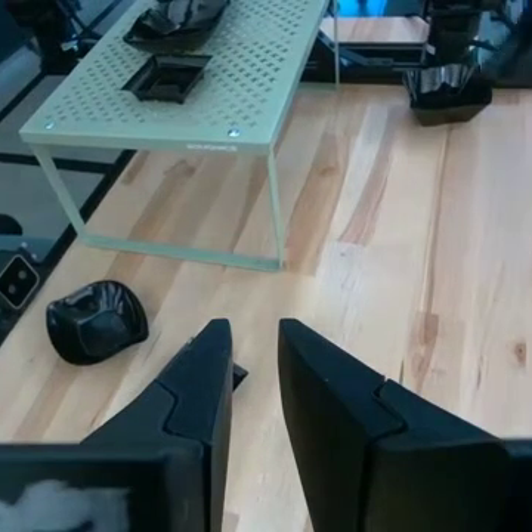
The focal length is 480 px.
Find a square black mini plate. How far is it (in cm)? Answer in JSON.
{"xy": [167, 76], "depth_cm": 41.3}
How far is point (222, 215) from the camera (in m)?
0.528
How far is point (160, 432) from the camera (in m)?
0.059
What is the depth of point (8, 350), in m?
0.462
